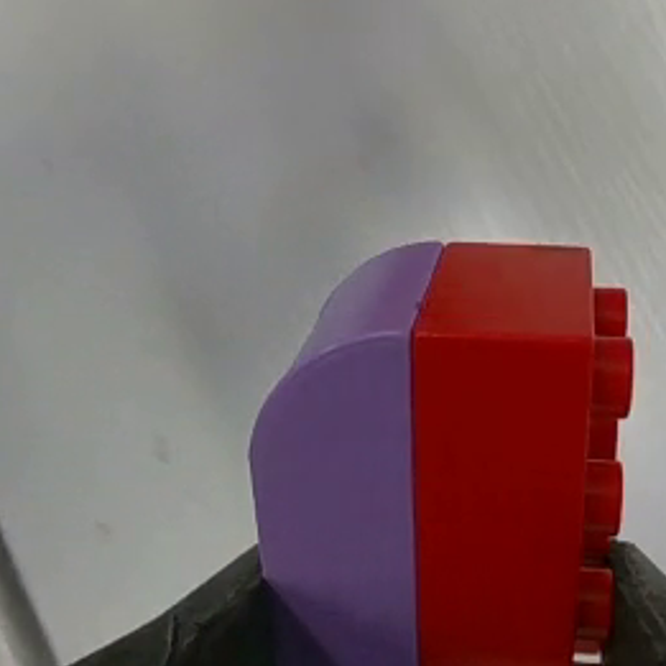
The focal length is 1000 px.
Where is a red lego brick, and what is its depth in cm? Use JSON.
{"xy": [521, 353], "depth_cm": 10.2}
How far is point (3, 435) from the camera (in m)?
0.389
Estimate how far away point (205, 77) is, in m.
0.351
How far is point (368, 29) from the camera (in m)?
0.330
